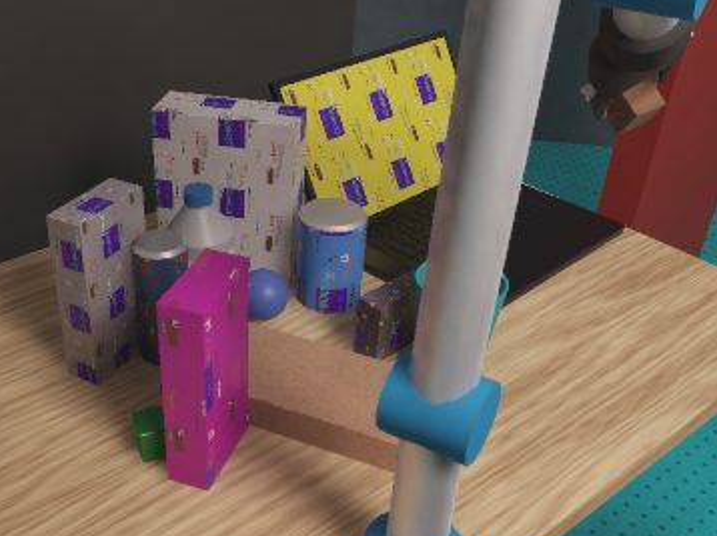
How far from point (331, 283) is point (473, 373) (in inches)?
16.21

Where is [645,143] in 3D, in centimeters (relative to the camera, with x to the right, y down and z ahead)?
(57.4, -24.9, 186.4)

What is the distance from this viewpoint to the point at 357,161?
1.133m

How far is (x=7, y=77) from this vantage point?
107.1 cm

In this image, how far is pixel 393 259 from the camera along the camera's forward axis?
106.5cm

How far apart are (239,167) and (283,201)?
0.196ft

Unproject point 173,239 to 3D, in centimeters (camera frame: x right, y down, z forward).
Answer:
(-17.5, -2.8, 82.5)

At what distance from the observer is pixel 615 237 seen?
117.1 centimetres

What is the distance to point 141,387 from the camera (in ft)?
2.759

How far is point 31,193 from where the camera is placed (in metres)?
1.158

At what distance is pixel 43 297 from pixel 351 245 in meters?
0.352

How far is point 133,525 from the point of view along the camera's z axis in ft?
2.263

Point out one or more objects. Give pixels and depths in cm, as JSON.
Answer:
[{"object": "can", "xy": [331, 255], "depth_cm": 93.2}, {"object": "ball", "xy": [267, 295], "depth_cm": 92.0}, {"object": "box", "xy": [97, 277], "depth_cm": 78.8}]

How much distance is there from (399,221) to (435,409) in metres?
0.606

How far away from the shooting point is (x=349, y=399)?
0.797 metres
